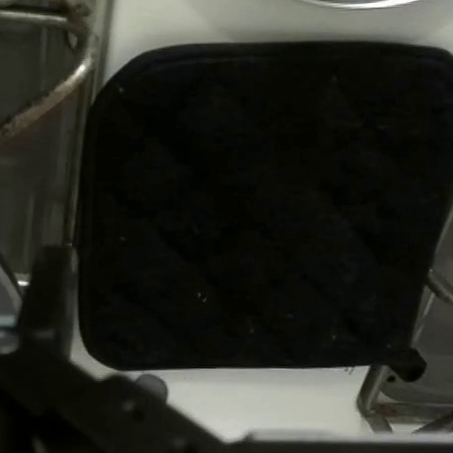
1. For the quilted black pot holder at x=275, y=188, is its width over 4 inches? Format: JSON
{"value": true}
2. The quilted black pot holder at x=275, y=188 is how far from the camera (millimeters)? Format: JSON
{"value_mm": 323}
